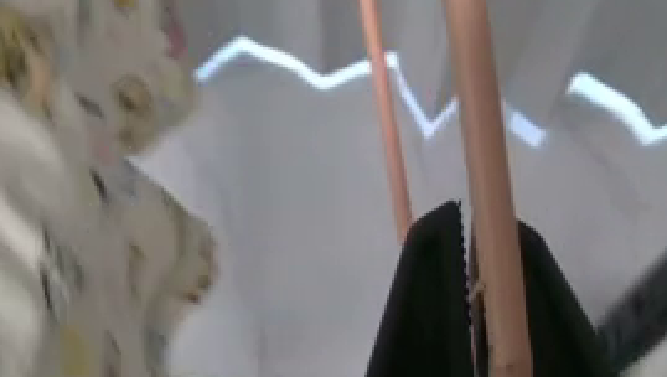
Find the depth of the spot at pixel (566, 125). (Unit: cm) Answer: 125.9
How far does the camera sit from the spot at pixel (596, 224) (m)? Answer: 1.196
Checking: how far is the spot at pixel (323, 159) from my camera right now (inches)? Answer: 49.3
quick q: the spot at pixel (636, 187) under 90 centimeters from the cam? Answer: Nope.
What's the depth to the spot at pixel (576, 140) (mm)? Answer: 1249
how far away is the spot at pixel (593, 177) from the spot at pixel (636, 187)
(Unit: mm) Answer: 67
